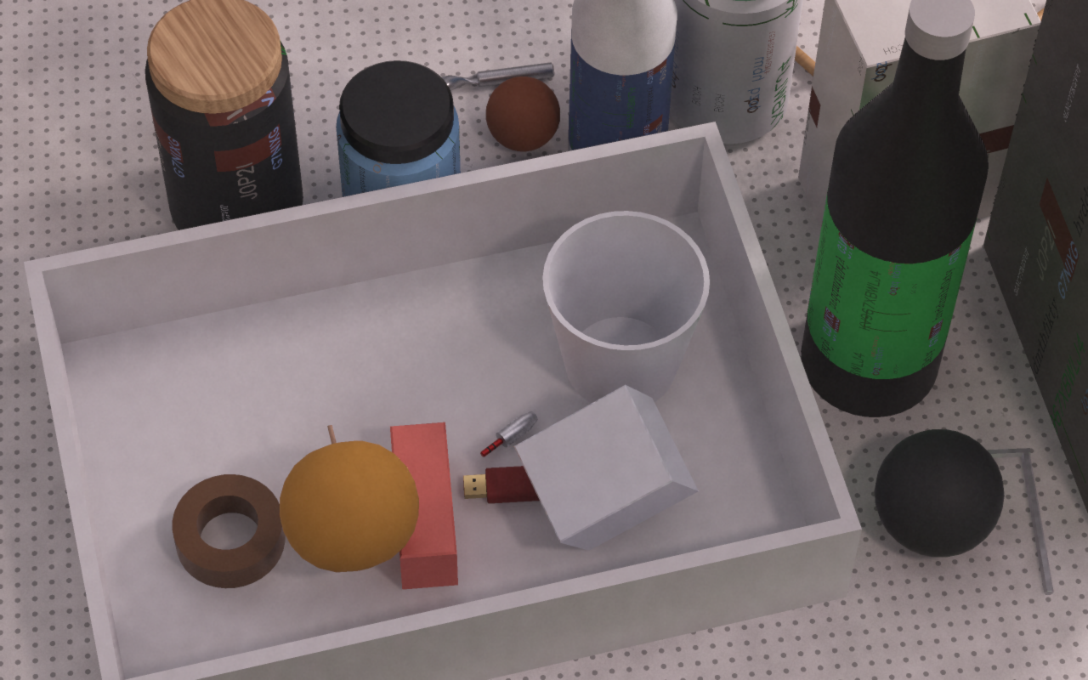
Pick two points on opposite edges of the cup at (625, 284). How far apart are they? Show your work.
Real size ≈ 9.3 cm
Endpoints: (625, 211), (627, 385)
Size in the image = √((627 - 625)² + (385 - 211)²) = 174 px
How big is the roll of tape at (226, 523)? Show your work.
Real size ≈ 6.1 cm
Endpoints: (217, 475), (238, 586)
Size in the image = √((238 - 217)² + (586 - 475)²) = 113 px
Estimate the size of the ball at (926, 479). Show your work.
Real size ≈ 6.5 cm
Endpoints: (894, 448), (985, 538)
Size in the image = √((985 - 894)² + (538 - 448)²) = 128 px
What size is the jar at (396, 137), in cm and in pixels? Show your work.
Real size ≈ 6.9 cm
Endpoints: (381, 62), (405, 183)
Size in the image = √((405 - 381)² + (183 - 62)²) = 123 px
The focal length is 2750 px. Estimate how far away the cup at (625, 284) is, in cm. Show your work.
Depth = focal length · real size / size in the image = 2750 · 9.3 / 174 = 147.0 cm
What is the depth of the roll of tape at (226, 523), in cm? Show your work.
Depth = focal length · real size / size in the image = 2750 · 6.1 / 113 = 148.5 cm
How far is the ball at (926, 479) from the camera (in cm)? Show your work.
Depth = focal length · real size / size in the image = 2750 · 6.5 / 128 = 139.6 cm
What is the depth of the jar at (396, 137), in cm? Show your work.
Depth = focal length · real size / size in the image = 2750 · 6.9 / 123 = 154.3 cm
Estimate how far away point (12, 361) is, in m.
1.50
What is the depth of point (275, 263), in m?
1.49
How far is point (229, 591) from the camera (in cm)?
142.7
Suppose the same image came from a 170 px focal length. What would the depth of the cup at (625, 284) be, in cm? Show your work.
Depth = focal length · real size / size in the image = 170 · 9.3 / 174 = 9.1 cm
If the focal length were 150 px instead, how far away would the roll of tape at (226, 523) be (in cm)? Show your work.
Depth = focal length · real size / size in the image = 150 · 6.1 / 113 = 8.1 cm
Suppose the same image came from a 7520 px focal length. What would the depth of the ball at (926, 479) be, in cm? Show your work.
Depth = focal length · real size / size in the image = 7520 · 6.5 / 128 = 381.9 cm
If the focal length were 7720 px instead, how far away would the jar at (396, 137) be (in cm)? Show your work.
Depth = focal length · real size / size in the image = 7720 · 6.9 / 123 = 433.1 cm
